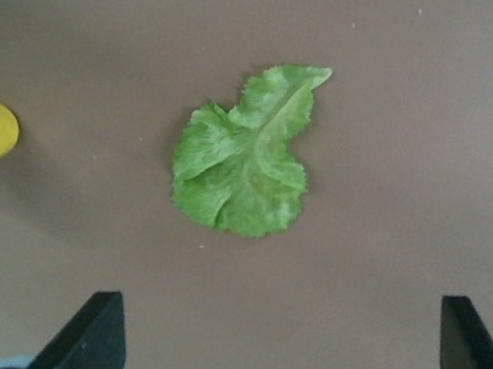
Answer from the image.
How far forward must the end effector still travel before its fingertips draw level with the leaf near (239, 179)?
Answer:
Something like 30.1cm.
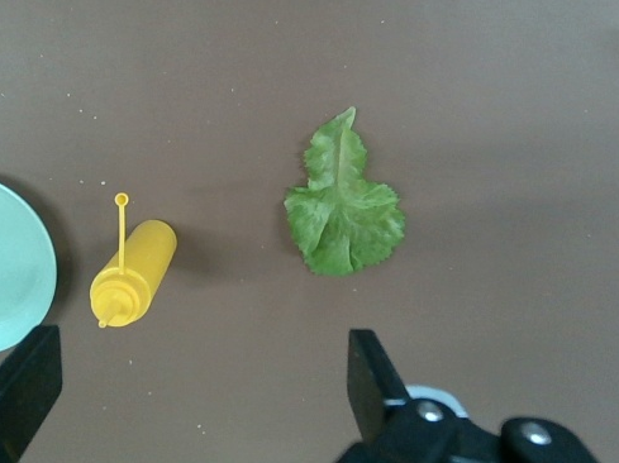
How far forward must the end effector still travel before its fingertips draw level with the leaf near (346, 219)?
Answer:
Something like 33.0cm.
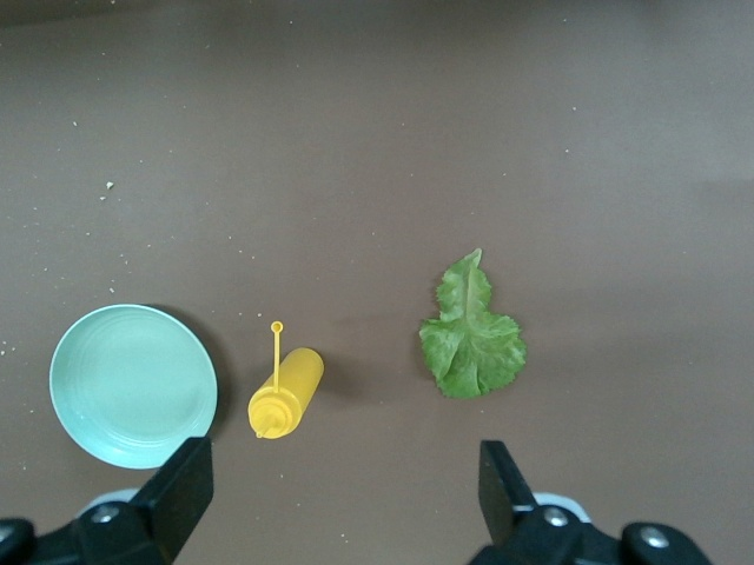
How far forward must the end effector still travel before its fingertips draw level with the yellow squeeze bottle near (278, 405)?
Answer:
Something like 22.0cm.
